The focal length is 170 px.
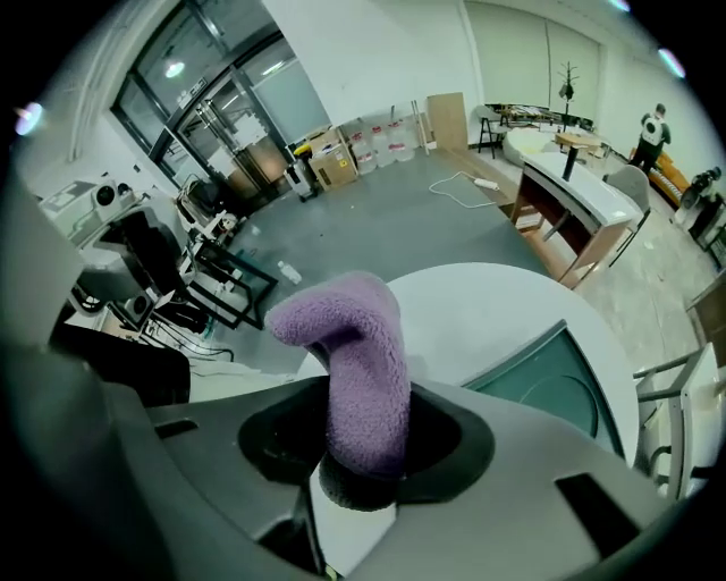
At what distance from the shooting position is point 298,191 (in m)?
2.196

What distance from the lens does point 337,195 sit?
2.016 m

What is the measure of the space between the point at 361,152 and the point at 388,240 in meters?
1.658

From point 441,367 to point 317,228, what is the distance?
6.112 feet

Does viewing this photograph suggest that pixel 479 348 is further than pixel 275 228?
No

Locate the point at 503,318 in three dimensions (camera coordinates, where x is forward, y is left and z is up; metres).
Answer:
(0.178, -0.169, -0.031)

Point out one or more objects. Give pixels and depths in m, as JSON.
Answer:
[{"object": "purple cloth", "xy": [357, 364], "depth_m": 0.075}]

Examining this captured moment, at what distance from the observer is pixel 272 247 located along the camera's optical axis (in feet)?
6.369

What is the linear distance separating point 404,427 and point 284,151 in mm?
3661

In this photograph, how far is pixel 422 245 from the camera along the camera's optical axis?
113.7 cm

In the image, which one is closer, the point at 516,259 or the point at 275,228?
the point at 516,259

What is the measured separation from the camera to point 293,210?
2315 millimetres

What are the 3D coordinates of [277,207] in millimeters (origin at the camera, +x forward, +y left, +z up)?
(2724, 1623, 1568)

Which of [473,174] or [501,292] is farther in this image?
[473,174]

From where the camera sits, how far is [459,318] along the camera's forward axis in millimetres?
201

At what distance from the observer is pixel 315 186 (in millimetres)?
2299

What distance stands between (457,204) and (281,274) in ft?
5.556

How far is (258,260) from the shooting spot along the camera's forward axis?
6.339ft
